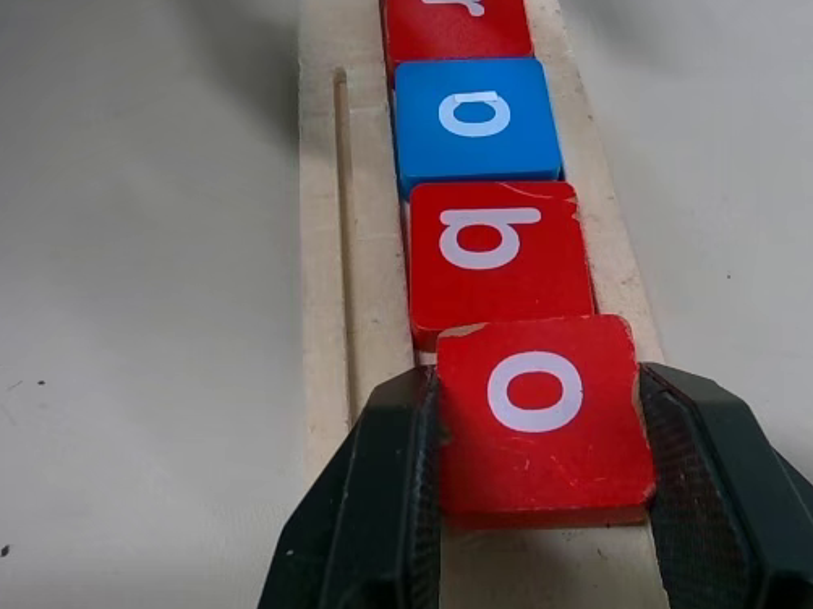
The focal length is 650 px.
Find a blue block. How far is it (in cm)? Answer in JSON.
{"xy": [472, 119], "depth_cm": 12.6}
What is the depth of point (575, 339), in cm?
9.8
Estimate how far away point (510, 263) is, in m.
0.111
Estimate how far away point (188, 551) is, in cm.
9.6
